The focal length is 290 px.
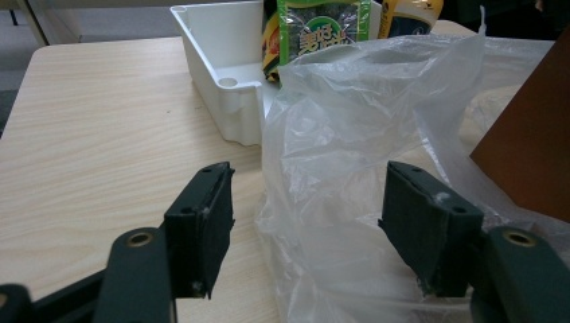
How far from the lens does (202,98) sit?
34.6cm

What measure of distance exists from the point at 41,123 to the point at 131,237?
31.8 centimetres

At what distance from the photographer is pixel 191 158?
28.1 centimetres

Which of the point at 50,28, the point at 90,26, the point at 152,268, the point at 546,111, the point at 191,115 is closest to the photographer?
the point at 152,268

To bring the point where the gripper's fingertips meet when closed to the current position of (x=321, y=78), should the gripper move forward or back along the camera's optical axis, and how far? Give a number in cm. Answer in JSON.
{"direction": "forward", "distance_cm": 4.6}

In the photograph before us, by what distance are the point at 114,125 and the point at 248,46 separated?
0.201m

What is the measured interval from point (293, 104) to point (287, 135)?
2.3 cm

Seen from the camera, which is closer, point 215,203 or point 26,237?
point 215,203

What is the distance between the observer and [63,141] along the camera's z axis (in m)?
0.280

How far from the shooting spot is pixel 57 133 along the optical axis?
11.28 inches

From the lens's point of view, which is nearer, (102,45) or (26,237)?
(26,237)

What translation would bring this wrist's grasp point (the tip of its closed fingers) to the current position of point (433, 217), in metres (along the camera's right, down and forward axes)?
(0.028, 0.007, -0.040)

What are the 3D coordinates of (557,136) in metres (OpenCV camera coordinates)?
(0.095, -0.009, 0.101)

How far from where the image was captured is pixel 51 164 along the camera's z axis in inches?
10.17

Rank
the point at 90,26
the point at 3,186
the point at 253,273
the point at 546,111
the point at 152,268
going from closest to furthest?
1. the point at 152,268
2. the point at 546,111
3. the point at 253,273
4. the point at 3,186
5. the point at 90,26

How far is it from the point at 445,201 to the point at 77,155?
30.6cm

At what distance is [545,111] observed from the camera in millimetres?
104

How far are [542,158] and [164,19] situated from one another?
2.342m

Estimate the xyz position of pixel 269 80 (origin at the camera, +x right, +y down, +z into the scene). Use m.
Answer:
(-0.020, -0.107, 0.384)

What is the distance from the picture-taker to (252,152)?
294 millimetres

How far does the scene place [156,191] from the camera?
9.82 inches

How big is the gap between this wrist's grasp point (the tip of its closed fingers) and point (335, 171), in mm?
43

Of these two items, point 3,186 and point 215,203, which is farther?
point 3,186

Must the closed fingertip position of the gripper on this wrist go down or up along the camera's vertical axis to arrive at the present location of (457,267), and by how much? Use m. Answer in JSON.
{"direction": "down", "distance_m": 0.019}

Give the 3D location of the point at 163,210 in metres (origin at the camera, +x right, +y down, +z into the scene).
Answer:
(-0.099, 0.040, 0.237)

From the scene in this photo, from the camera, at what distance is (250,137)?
0.936 ft

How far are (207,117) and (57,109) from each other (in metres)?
0.160
